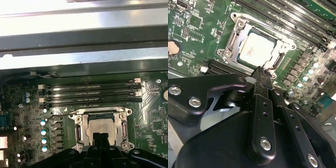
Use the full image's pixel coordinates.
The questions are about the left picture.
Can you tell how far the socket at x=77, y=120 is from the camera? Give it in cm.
21.8
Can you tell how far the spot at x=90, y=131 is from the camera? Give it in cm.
21.6
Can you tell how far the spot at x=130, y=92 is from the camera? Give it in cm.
21.8
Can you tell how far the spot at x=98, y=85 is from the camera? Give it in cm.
22.4
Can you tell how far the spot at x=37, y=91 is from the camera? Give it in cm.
23.1
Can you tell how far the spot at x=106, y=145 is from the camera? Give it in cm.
12.7
